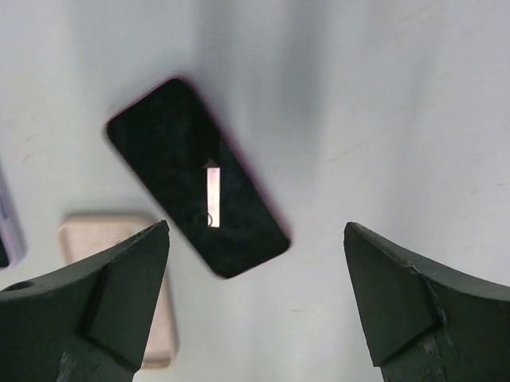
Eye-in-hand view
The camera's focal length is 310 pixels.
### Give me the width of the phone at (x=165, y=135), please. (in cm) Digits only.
6

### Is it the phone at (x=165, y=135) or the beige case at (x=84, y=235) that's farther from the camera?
beige case

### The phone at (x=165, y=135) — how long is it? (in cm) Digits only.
14

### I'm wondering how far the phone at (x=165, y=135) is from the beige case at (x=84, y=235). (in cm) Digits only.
11

